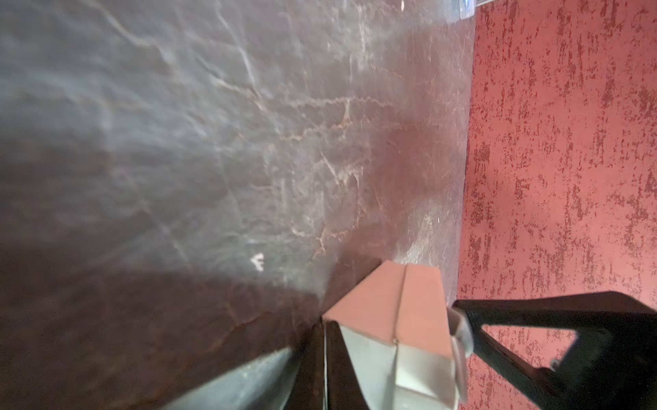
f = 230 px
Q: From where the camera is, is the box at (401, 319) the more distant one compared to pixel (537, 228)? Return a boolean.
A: False
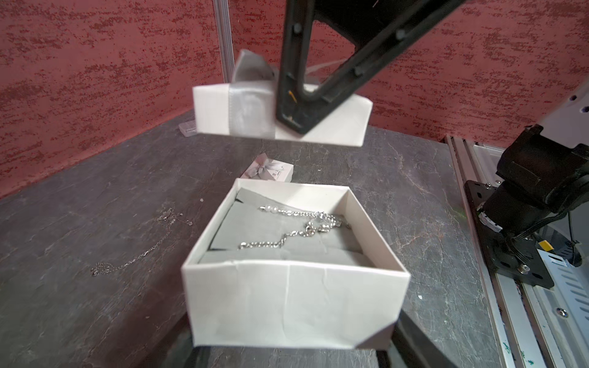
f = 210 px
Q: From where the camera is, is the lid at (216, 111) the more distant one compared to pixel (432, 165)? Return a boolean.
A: False
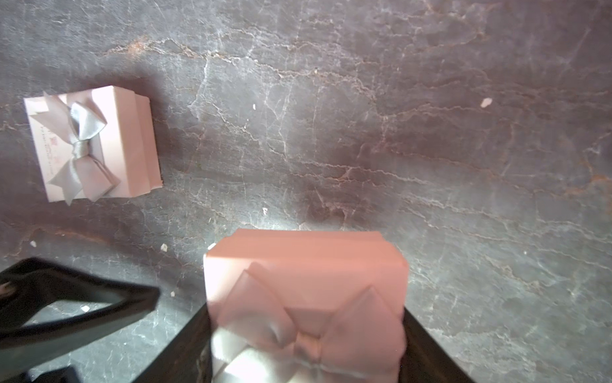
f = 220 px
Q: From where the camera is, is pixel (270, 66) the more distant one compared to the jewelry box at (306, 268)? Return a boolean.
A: True
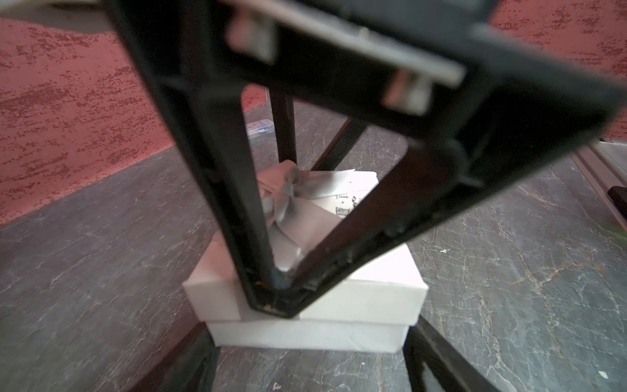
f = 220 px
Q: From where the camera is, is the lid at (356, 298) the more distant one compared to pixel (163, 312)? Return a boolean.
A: False
